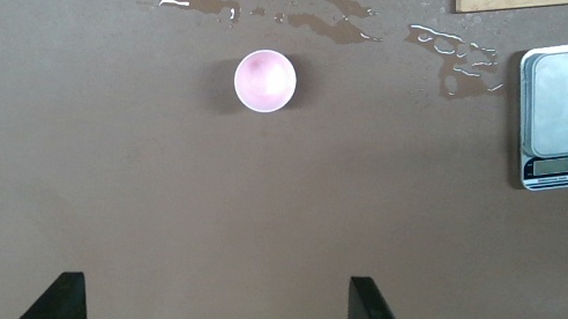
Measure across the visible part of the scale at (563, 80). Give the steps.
Real size ≈ 20.3 cm
Edges: (565, 45), (565, 186)
Size in the image = 186 − 45 = 141 px
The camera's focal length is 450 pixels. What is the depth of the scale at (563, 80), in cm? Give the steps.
Distance = focal length × real size ÷ size in the image = 450 × 20.3 ÷ 141 = 64.8 cm
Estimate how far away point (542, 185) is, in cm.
64.4
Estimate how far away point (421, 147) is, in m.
0.657
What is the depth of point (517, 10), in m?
0.617
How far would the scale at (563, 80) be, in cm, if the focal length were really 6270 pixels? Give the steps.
Distance = focal length × real size ÷ size in the image = 6270 × 20.3 ÷ 141 = 902.7 cm
